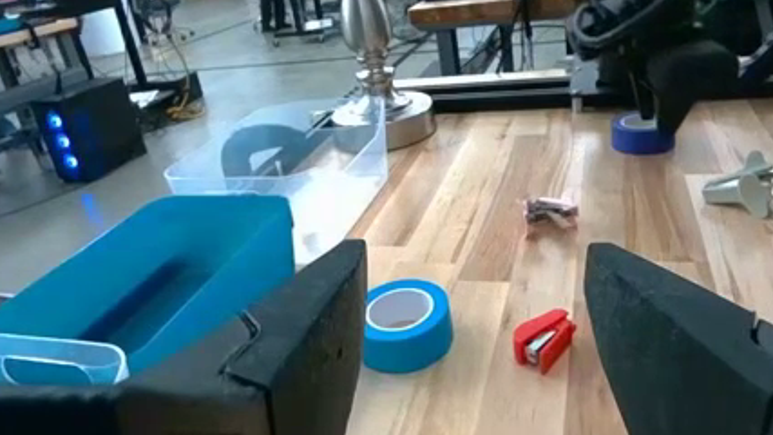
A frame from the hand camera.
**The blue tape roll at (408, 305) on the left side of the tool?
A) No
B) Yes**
B

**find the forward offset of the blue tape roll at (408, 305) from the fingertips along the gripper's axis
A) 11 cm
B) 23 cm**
B

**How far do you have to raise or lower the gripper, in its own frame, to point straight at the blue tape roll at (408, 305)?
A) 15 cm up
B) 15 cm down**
B

